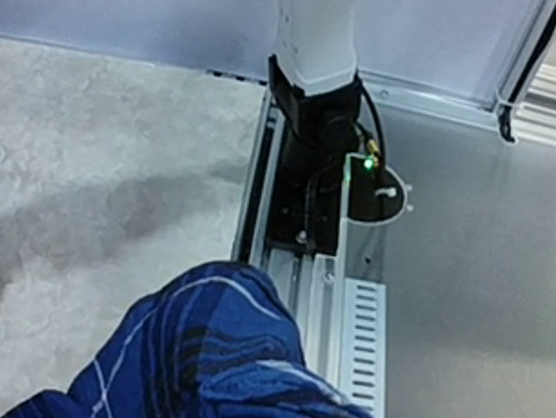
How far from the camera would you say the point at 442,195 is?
0.67 m

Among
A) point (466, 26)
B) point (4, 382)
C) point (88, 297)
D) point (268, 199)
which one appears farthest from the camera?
point (466, 26)

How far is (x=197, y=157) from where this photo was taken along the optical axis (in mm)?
645

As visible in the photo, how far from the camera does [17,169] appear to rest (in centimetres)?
59.1

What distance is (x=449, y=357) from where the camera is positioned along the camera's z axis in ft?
1.73

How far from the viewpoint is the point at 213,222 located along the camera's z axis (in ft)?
1.93

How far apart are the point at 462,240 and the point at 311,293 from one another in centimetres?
18.4

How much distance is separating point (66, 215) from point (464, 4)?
515mm

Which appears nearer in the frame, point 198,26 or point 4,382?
point 4,382

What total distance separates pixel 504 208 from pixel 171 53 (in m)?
0.45

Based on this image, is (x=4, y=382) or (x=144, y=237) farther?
(x=144, y=237)

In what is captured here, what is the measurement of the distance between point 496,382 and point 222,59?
50.6 cm

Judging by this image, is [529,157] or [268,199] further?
[529,157]

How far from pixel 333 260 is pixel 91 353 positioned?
0.779 feet

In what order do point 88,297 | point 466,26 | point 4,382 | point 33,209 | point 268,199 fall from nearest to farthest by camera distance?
point 4,382 → point 88,297 → point 33,209 → point 268,199 → point 466,26

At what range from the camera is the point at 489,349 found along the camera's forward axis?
1.769 feet

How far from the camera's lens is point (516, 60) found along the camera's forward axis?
73.9 cm

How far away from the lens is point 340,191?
62.1 centimetres

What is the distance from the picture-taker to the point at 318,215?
1.953ft

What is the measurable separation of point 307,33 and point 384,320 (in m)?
0.26

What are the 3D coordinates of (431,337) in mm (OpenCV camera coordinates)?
(138, 117, 540)

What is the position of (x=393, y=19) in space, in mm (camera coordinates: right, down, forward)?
(141, -234, 726)

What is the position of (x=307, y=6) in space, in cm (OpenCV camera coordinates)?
(2.1, -15.0, 44.0)
